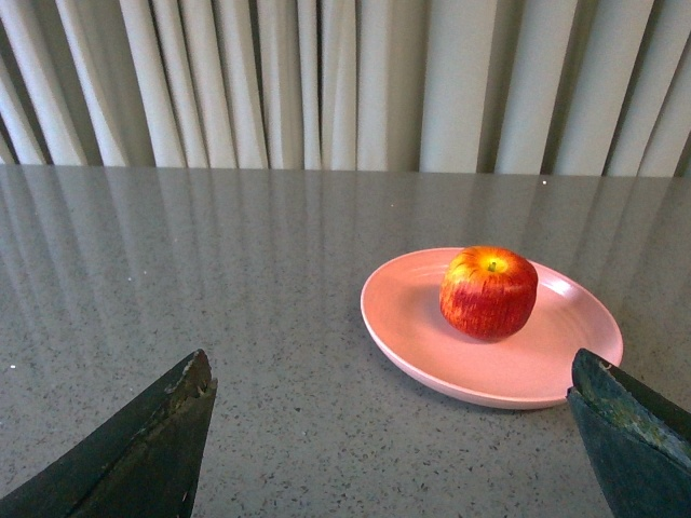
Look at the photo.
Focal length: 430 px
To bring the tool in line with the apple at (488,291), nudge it right.
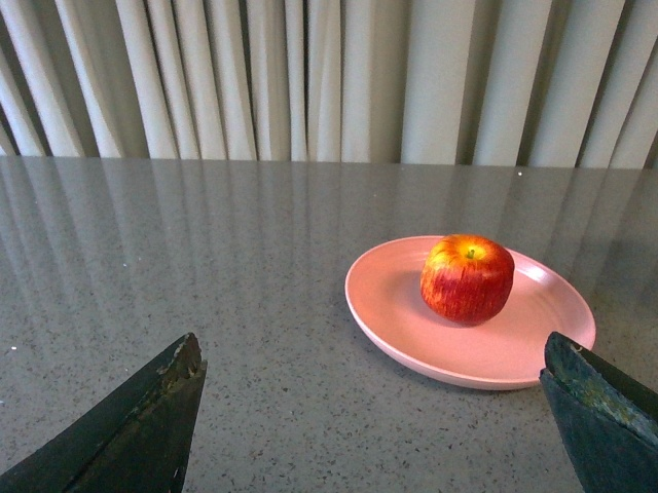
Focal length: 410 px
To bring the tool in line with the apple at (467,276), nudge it right.
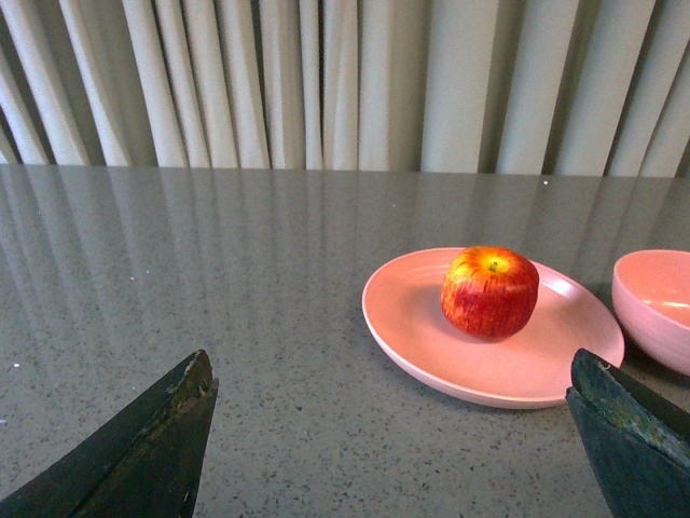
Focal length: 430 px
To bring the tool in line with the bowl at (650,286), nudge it right.
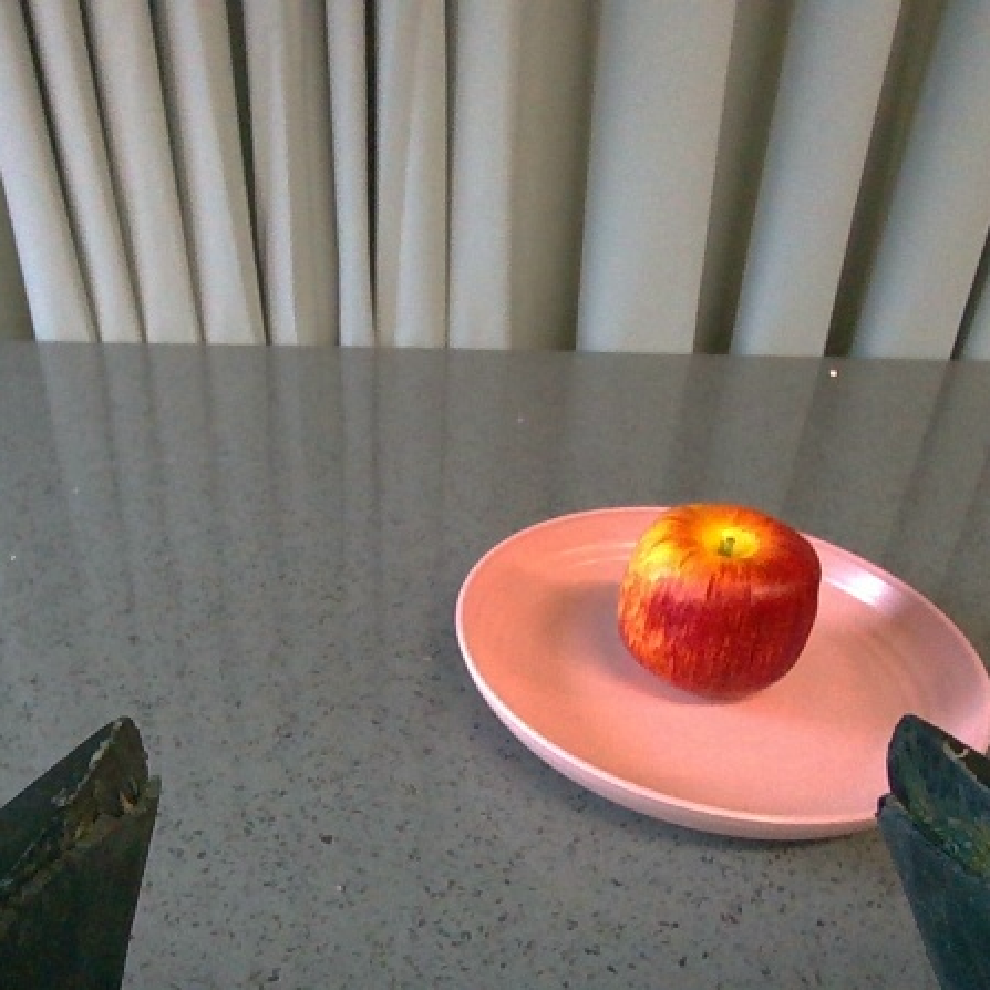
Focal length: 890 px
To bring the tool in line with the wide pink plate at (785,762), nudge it right.
